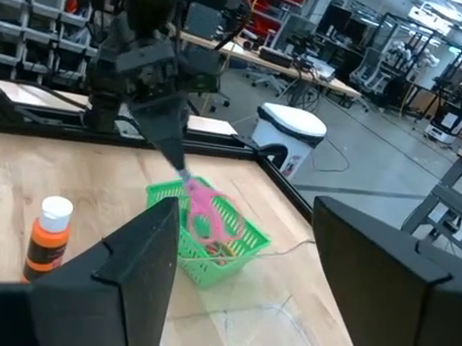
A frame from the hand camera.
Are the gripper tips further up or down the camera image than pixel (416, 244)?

up

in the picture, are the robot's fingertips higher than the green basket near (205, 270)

yes

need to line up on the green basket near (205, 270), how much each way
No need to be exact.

left by 18 millimetres and down by 233 millimetres

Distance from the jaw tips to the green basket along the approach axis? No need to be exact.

258 millimetres

